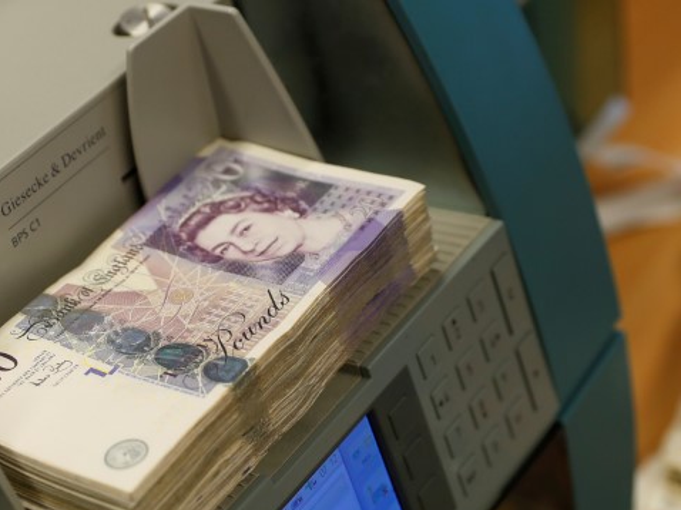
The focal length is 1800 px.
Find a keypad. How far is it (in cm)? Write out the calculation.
Pixel: (485, 375)
Edge pixels: (468, 495), (505, 255)
Span in the image = sqrt((505 - 468)**2 + (495 - 255)**2) = 243 px
Physical span ~ 7.8 cm
Depth = focal length * physical span / span in the image = 1800 * 7.8 / 243 = 57.8 cm
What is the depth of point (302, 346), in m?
0.521
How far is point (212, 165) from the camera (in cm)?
57.0
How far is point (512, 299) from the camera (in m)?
0.590
